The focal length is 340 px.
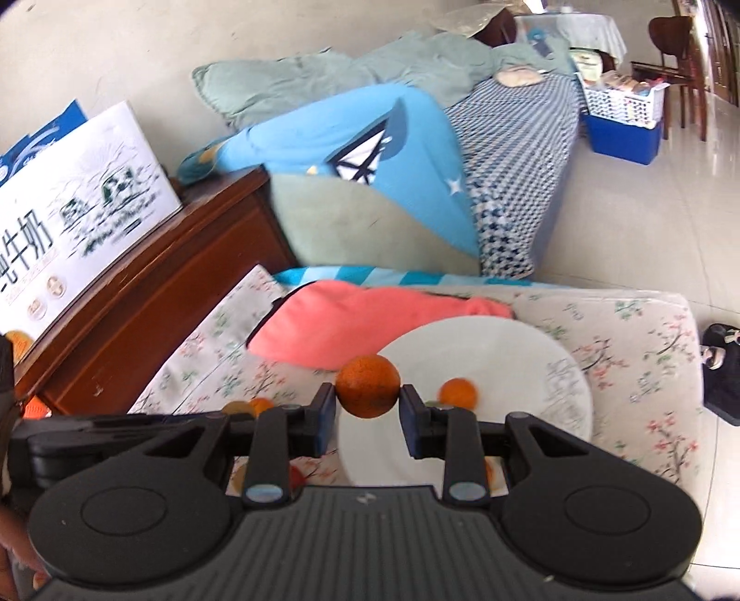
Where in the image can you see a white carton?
(70, 222)

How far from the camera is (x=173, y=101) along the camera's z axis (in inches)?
25.38

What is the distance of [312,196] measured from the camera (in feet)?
1.551

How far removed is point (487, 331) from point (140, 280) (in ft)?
1.345

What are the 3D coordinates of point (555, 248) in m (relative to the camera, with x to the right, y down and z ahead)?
(0.564, -0.189, 0.902)

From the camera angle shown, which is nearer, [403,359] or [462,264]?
[403,359]

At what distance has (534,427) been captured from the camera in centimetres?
7.9

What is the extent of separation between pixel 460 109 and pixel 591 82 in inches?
30.60

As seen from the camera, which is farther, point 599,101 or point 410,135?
point 599,101

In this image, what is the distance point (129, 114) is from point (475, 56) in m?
1.533

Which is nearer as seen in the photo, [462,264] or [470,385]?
[470,385]

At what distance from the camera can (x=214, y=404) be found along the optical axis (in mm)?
372

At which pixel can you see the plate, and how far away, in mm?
(509, 361), 282 mm

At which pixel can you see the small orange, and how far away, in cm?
[458,393], 25.5 cm

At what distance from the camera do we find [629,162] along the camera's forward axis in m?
1.124

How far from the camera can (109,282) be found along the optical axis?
33.5 cm

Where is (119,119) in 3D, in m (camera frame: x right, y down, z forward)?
(-0.353, -0.276, 0.341)

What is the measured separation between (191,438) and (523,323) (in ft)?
0.958

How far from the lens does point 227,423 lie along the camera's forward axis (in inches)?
3.35

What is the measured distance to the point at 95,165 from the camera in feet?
1.092
